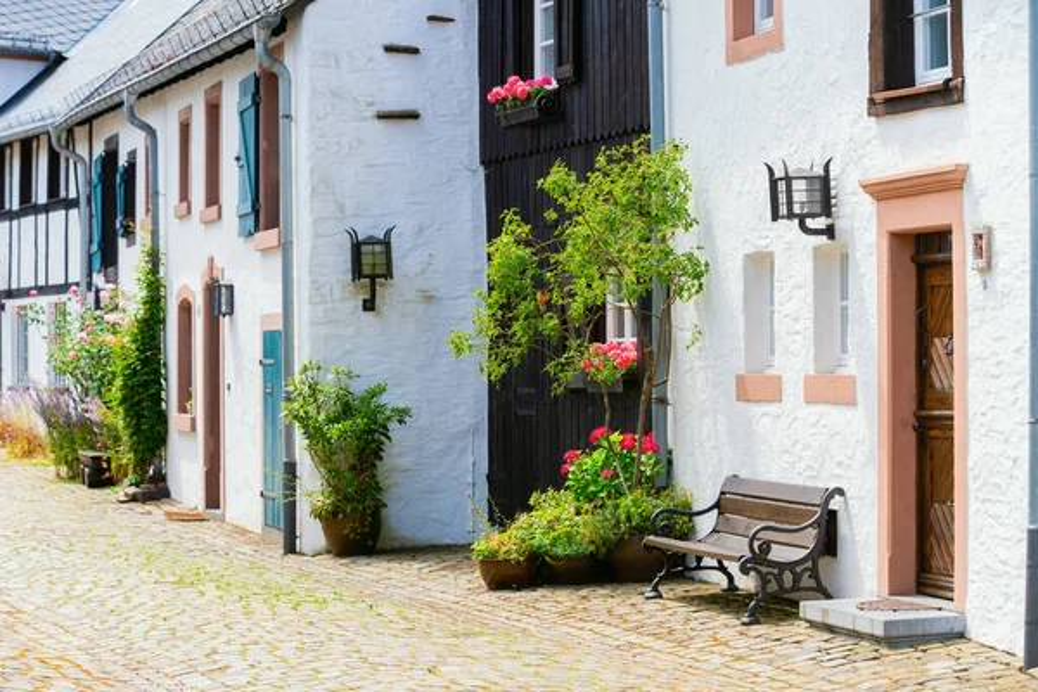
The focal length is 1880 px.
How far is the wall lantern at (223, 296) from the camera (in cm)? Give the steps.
Edges: (222, 282), (222, 317)
Real size ≈ 33.8 cm
Apparent size = 317 − 282 = 35 px
Distance = focal length × real size / apparent size = 1880 × 33.8 / 35 = 1815.5 cm
